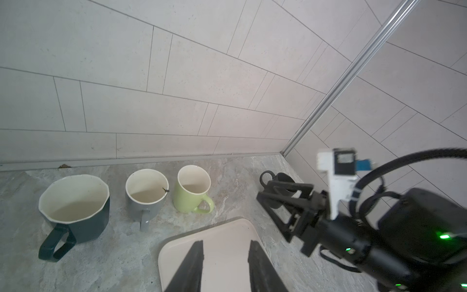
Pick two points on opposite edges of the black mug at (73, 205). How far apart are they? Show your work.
Actual size: about 11.4 cm
Endpoints: (73, 245), (74, 175)
Size in pixels = sqrt((74 - 73)^2 + (245 - 175)^2) = 70 px
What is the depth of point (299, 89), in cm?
63.5
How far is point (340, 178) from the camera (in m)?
0.22
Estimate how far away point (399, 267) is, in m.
0.20
